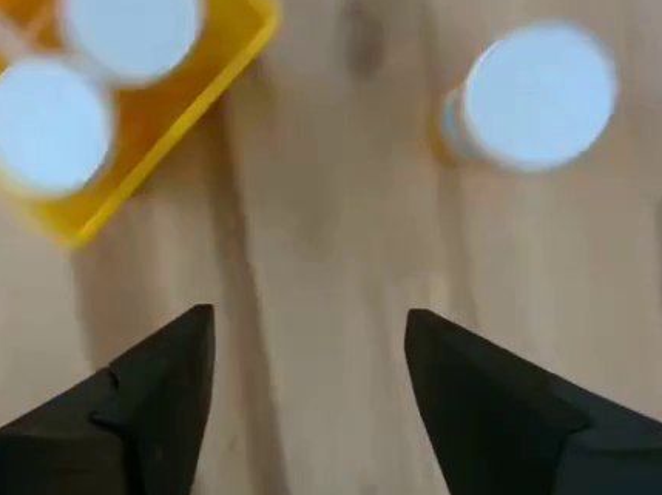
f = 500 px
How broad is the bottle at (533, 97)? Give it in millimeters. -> 47 mm.
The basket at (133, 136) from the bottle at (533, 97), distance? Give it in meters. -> 0.135 m.
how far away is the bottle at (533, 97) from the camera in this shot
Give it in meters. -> 0.159 m.
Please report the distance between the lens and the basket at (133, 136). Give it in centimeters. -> 17.9 cm.
